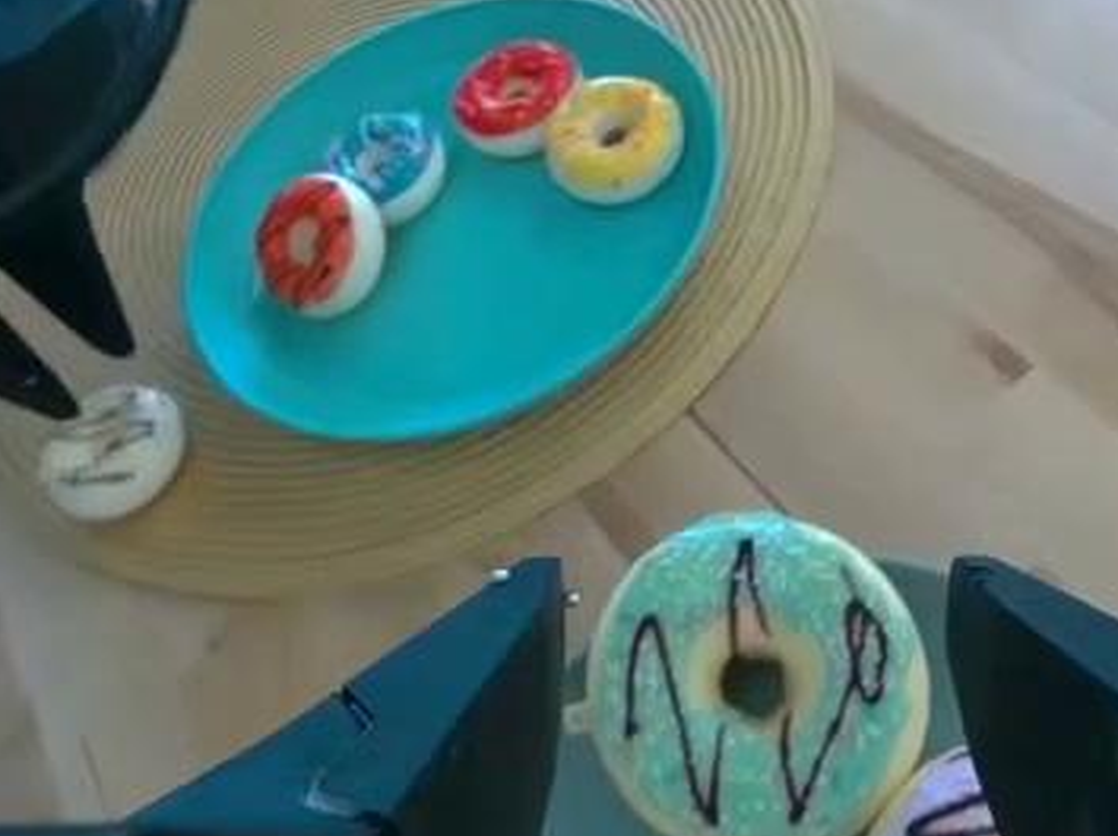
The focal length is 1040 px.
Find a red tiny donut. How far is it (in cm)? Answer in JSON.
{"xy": [517, 80], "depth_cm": 39.5}
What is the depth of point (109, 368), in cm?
39.4
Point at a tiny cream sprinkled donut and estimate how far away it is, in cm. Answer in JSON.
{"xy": [616, 128], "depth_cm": 36.6}
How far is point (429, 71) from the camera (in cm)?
41.4
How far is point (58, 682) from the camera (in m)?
0.333
